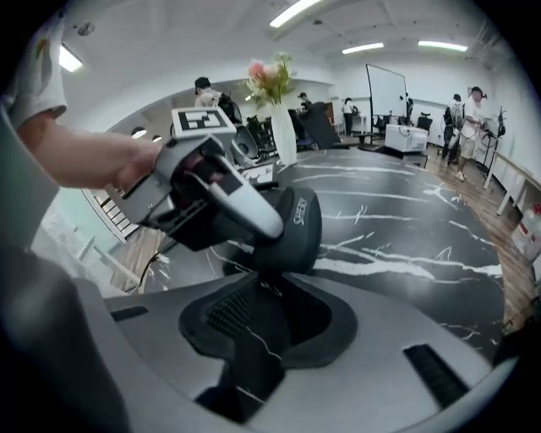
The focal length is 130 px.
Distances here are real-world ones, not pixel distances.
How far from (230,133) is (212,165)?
0.146ft

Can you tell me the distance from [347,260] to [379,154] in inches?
19.42

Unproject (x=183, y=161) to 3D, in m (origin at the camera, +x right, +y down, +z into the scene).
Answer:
(-0.077, -0.044, 0.096)

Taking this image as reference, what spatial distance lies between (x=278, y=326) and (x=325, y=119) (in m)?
1.744

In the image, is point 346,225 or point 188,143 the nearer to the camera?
point 188,143

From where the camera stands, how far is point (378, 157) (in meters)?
0.356

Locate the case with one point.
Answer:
(292, 224)

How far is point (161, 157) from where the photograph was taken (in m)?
0.086

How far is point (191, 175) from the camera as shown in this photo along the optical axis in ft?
0.330

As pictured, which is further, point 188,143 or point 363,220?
point 363,220

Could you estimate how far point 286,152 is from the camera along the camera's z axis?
16.52 inches

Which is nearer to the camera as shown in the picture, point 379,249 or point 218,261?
point 379,249

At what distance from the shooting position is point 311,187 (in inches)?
11.68

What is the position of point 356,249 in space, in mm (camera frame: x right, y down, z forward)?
(116, 51, 149)

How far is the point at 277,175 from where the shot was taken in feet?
1.313

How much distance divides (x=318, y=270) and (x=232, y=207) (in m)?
0.125

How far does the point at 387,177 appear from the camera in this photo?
257mm

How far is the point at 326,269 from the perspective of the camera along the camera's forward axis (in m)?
0.140
